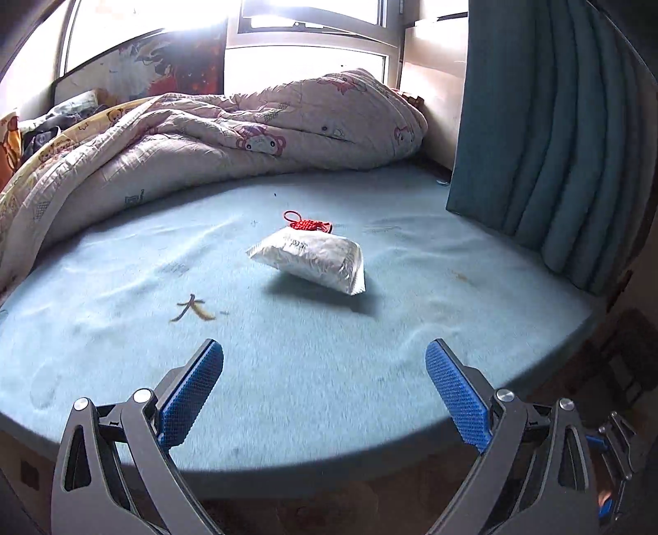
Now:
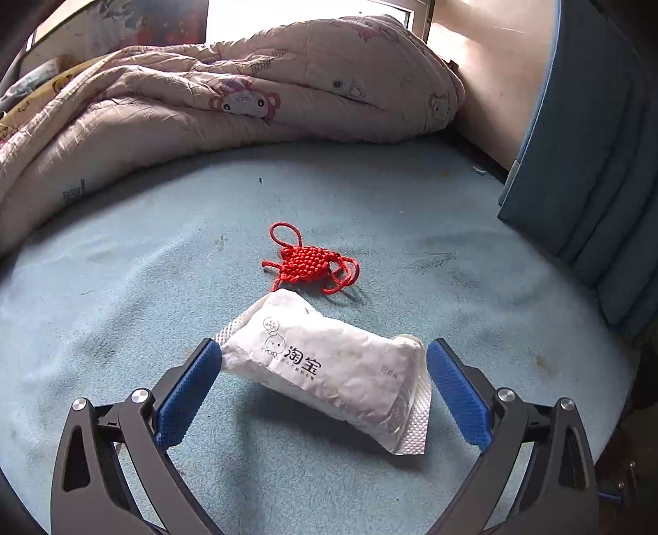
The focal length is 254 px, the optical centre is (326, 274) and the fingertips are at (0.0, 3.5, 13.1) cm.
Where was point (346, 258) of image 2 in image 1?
[326, 223]
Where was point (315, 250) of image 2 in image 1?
[308, 221]
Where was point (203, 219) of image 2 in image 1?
[240, 213]
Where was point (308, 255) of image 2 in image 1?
[304, 223]
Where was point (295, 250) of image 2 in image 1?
[298, 222]
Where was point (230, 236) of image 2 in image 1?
[259, 220]
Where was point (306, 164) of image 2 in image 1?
[306, 185]
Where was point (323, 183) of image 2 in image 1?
[317, 194]
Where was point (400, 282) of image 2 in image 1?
[359, 237]
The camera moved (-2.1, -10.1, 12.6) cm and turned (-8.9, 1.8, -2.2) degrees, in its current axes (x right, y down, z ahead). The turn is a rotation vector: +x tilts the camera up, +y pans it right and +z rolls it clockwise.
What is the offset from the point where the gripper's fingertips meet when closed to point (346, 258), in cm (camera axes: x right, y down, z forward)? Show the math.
Match in image 1: (326, 223)
Lens distortion: small
Corrected for the turn = (326, 223) rotated by (8.9, -1.8, 2.2) degrees = (321, 180)
Disparity in y = 180 - 258 = -78 px
Pixels from centre = 180 - 274 = -94 px
Depth = (focal length × move down - pixels from centre × move ahead) / disparity = (254 × (-10.1) - (-94) × 12.6) / (-78) = (-2565.4 - (-1184.4)) / (-78) = -1381 / (-78) = 17.7 cm
Right of the camera = (x - centre x) × depth / focal length = (346 - 326) × 17.7 / 254 = 1.4 cm
Down from the camera = (y - centre y) × depth / focal length = (258 - 274) × 17.7 / 254 = -1.1 cm
Offset = (right, down, depth) - fingertips = (1.4, -1.1, 17.7) - (0.0, 3.5, 13.1) = (1.4, -4.6, 4.6) cm
Between the fingers? no
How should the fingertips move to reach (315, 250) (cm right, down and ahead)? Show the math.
Match in image 1: (308, 221)
Lens distortion: small
Corrected for the turn = (308, 221) rotated by (8.9, -1.8, 2.2) degrees = (302, 177)
Disparity in y = 177 - 250 = -73 px
Pixels from centre = 177 - 274 = -97 px
Depth = (focal length × move down - pixels from centre × move ahead) / disparity = (254 × (-10.1) - (-97) × 12.6) / (-73) = (-2565.4 - (-1222.2)) / (-73) = -1343.2 / (-73) = 18.4 cm
Right of the camera = (x - centre x) × depth / focal length = (315 - 326) × 18.4 / 254 = -0.8 cm
Down from the camera = (y - centre y) × depth / focal length = (250 - 274) × 18.4 / 254 = -1.7 cm
Offset = (right, down, depth) - fingertips = (-0.8, -1.7, 18.4) - (0.0, 3.5, 13.1) = (-0.8, -5.2, 5.3) cm
Between the fingers? no
